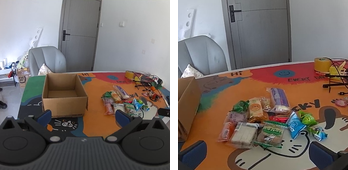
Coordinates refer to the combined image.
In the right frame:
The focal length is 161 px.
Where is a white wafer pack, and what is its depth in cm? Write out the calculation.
Pixel: (243, 134)
Endpoints: (233, 132), (256, 137)
Size in pixels = sqrt((256 - 233)**2 + (137 - 132)**2) = 24 px
Actual size ~ 5.4 cm
Depth = focal length * actual size / size in pixels = 161 * 5.4 / 24 = 36.2 cm
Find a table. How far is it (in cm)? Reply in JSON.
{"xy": [302, 165], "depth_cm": 30.1}
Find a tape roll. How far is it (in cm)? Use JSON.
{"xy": [321, 65], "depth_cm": 66.6}
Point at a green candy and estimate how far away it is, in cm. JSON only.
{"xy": [308, 119], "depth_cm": 38.4}
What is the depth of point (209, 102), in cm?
54.5
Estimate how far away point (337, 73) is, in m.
0.61
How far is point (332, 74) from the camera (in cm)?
61.5
